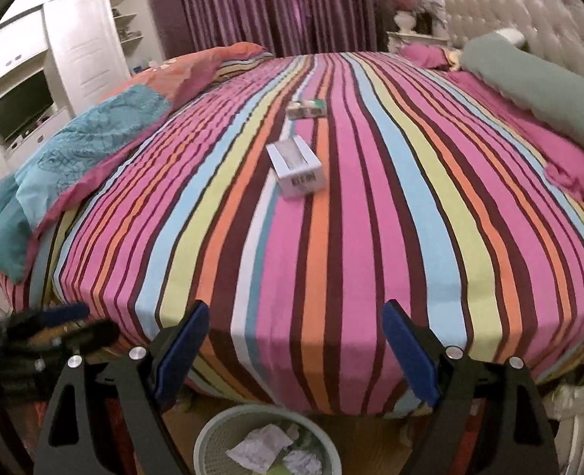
pixel (495, 257) depth from viewpoint (metres): 0.16
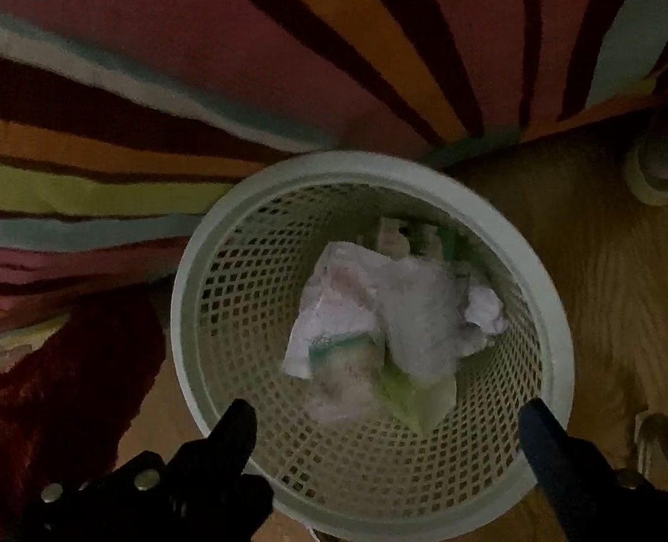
pixel (204, 264) depth from viewpoint (metres): 0.23
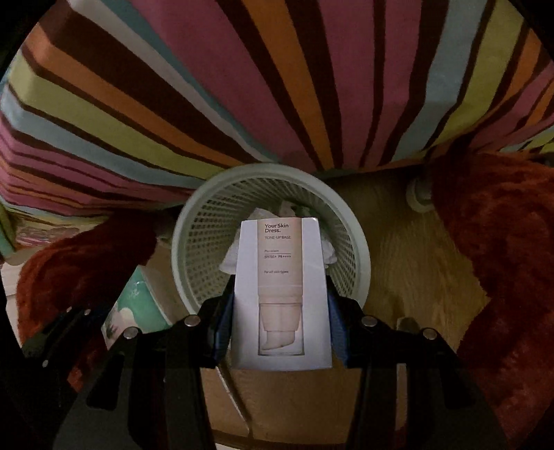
pixel (397, 281) depth from viewpoint (metres): 0.42
